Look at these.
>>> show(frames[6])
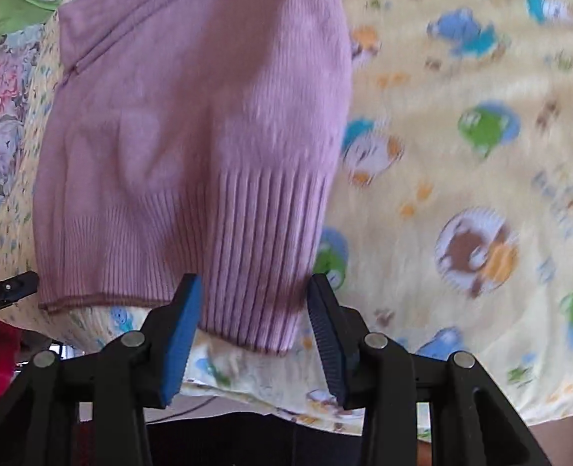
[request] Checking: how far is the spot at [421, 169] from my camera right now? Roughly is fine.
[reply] roughly 12 centimeters
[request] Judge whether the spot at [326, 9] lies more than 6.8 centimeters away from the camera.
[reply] yes
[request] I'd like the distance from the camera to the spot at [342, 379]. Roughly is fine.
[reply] roughly 7 centimeters
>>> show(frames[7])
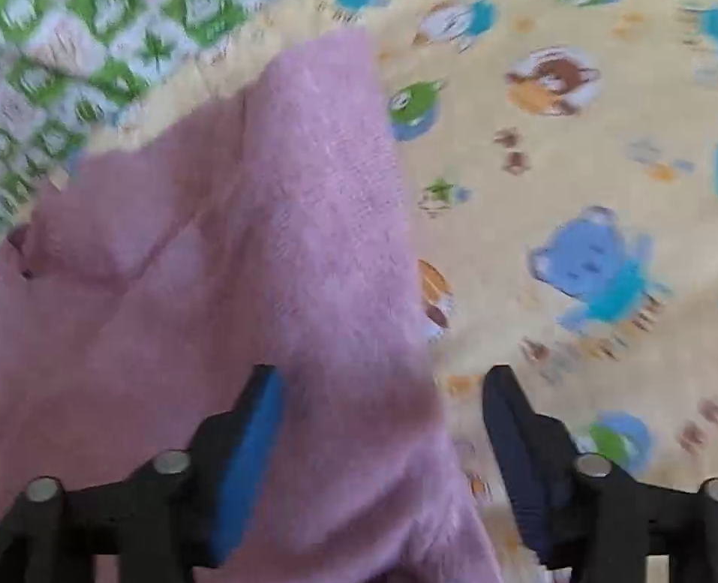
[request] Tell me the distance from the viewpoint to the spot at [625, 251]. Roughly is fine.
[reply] roughly 11 centimeters
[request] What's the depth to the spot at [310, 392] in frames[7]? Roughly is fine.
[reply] roughly 12 centimeters
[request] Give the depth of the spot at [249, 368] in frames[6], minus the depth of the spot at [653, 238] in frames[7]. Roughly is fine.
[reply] 5 centimeters
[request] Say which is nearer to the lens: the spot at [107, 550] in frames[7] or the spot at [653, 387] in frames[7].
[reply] the spot at [107, 550] in frames[7]
